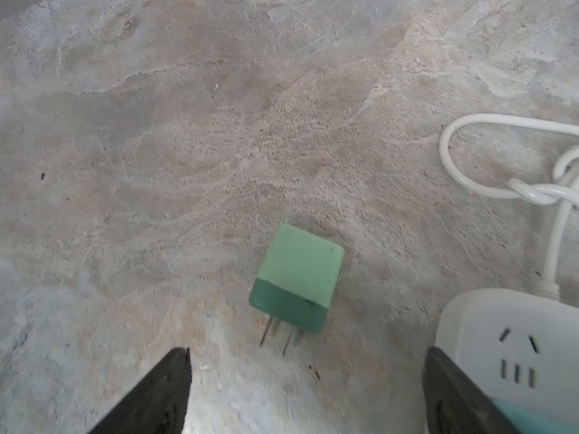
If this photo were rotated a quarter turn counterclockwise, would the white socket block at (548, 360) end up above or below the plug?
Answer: above
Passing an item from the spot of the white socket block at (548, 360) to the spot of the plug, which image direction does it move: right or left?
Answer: left
